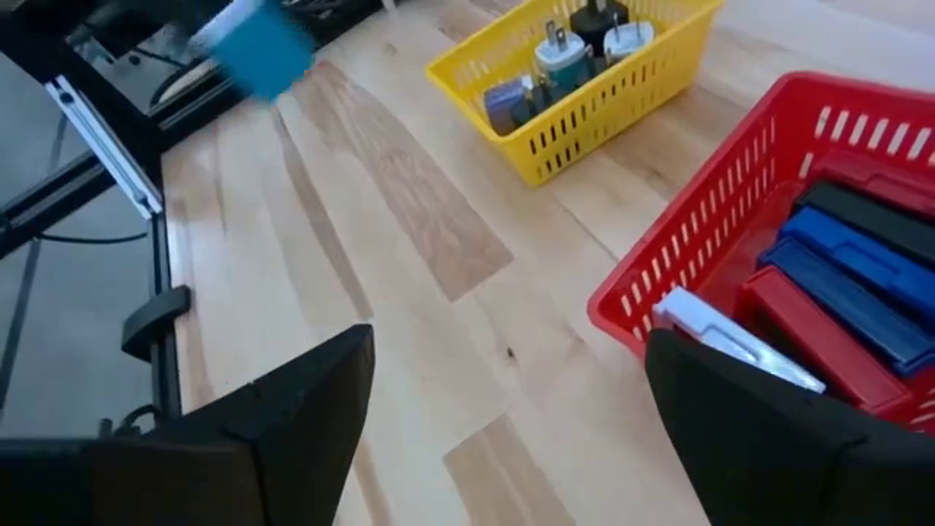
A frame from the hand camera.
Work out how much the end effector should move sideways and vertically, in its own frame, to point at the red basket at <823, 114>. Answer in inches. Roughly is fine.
6 inches right; 2 inches up
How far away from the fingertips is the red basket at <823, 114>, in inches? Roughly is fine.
8 inches
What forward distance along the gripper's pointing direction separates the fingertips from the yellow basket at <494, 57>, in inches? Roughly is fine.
11 inches
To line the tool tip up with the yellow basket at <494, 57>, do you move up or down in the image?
up
